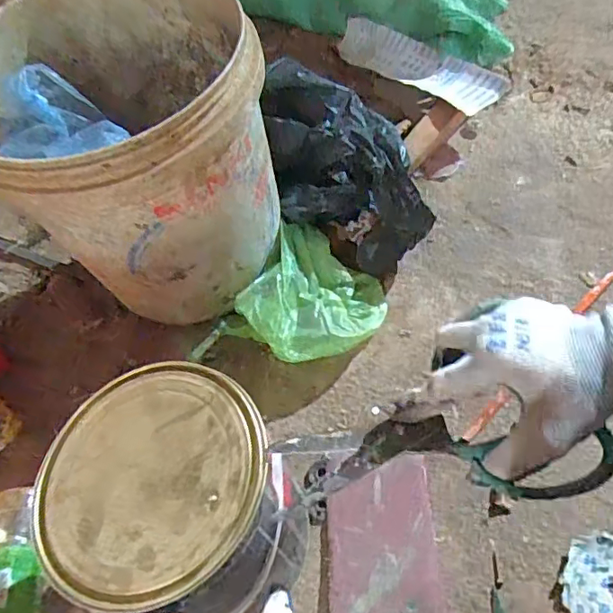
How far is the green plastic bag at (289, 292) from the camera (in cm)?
69.0
